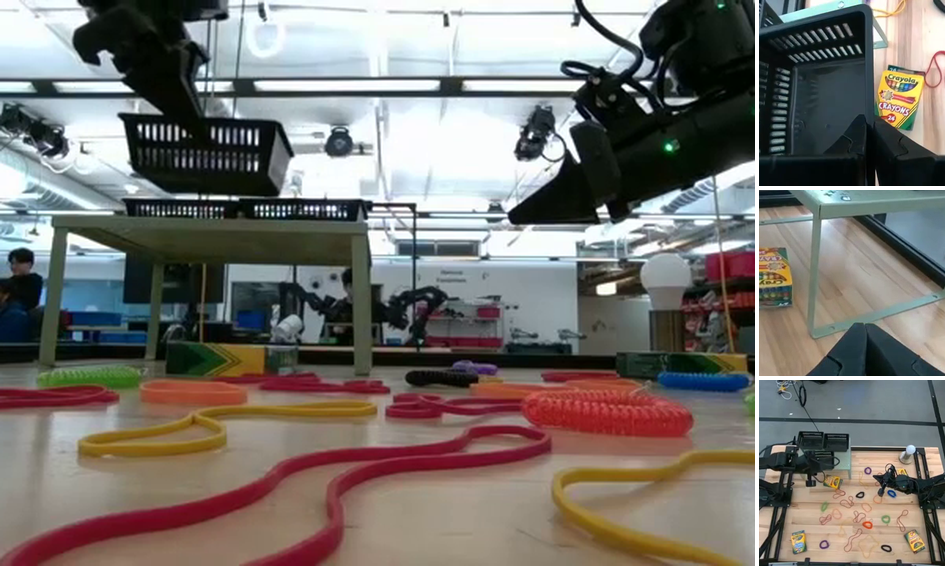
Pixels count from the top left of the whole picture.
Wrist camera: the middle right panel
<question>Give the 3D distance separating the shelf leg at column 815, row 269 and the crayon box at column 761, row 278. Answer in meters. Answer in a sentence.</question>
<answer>The vector from the shelf leg at column 815, row 269 to the crayon box at column 761, row 278 has a length of 0.113 m.</answer>
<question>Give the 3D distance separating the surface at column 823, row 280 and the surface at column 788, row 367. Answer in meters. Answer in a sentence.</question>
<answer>The vector from the surface at column 823, row 280 to the surface at column 788, row 367 has a length of 0.160 m.</answer>
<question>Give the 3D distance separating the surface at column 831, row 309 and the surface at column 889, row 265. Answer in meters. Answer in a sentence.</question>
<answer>The vector from the surface at column 831, row 309 to the surface at column 889, row 265 has a length of 0.159 m.</answer>
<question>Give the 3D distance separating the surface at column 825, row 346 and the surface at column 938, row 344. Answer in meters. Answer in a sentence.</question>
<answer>The vector from the surface at column 825, row 346 to the surface at column 938, row 344 has a length of 0.136 m.</answer>
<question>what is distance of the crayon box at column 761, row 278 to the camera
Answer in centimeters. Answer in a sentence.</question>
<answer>Seen from the camera, the crayon box at column 761, row 278 lies at a depth of 33.6 cm.</answer>
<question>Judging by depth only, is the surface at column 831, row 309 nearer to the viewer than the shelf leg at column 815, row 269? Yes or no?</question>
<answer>No.</answer>
